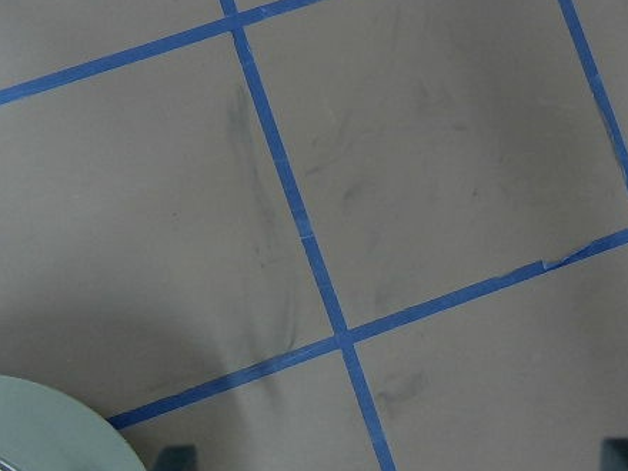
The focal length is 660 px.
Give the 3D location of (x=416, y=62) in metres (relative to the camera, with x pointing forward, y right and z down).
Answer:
(0.467, 0.073, -0.125)

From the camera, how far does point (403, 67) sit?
1.532 ft

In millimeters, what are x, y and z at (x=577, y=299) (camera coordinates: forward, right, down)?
(468, 190, 46)

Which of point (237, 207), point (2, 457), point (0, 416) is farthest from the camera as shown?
point (237, 207)

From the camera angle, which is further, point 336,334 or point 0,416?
point 336,334

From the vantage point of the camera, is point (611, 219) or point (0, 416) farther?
point (611, 219)

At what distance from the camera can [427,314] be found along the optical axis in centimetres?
46.6

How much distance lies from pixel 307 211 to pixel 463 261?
116 mm

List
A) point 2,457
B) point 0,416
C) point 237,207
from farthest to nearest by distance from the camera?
point 237,207 > point 0,416 > point 2,457

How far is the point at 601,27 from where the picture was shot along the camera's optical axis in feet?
1.541

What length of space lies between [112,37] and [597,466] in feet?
1.502

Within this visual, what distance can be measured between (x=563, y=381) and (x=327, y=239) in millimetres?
197

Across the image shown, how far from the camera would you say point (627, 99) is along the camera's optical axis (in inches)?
18.49

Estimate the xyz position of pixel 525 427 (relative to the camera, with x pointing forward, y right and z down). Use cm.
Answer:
(46.6, 15.0, 13.6)

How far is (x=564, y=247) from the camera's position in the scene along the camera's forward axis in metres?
0.468

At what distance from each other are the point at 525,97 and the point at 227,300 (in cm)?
25.8

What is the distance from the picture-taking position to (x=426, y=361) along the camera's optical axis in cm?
46.6

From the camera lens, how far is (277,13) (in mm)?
466

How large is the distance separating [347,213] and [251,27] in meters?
0.148

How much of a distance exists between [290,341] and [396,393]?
3.24 inches

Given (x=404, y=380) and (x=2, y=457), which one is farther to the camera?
(x=404, y=380)

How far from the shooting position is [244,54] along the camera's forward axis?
0.465m

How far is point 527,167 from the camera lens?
1.535 ft
